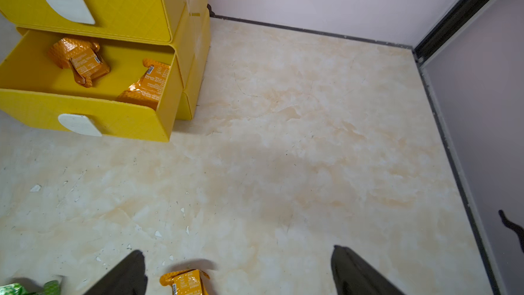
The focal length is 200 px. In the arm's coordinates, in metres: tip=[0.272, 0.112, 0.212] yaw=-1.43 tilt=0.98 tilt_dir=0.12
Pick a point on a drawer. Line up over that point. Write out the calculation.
Drawer: pixel (31, 96)
Going straight down, the gripper lands at: (234, 264)
Offset right in the image ≈ -0.207 m
Offset up in the image ≈ 0.132 m
Image right, in the arm's axes = (cos(yaw), sin(yaw)) = (cos(-1.43), sin(-1.43)) = (0.140, -0.990)
Image up, in the arm's axes = (-sin(yaw), cos(yaw)) = (0.990, 0.140)
Move = offset right · image right + offset up · image up = -0.207 · (0.140, -0.990) + 0.132 · (0.990, 0.140) = (0.102, 0.223) m
New position = tip + move = (0.272, 0.112) + (0.102, 0.223) = (0.374, 0.335) m
Distance to move = √(0.102² + 0.223²) = 0.245 m
Lined up before the move (within 0.02 m)? 0.245 ≥ 0.02, so no
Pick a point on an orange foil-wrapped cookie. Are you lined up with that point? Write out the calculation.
Orange foil-wrapped cookie: pixel (72, 52)
Going straight down, the gripper lands at: (234, 264)
Offset right in the image ≈ -0.237 m
Offset up in the image ≈ 0.242 m
Image right, in the arm's axes = (cos(yaw), sin(yaw)) = (cos(-1.43), sin(-1.43)) = (0.140, -0.990)
Image up, in the arm's axes = (-sin(yaw), cos(yaw)) = (0.990, 0.140)
Move = offset right · image right + offset up · image up = -0.237 · (0.140, -0.990) + 0.242 · (0.990, 0.140) = (0.206, 0.269) m
New position = tip + move = (0.272, 0.112) + (0.206, 0.269) = (0.478, 0.381) m
Distance to move = √(0.206² + 0.269²) = 0.339 m
Lined up (within 0.02 m)? 0.339 ≥ 0.02, so no
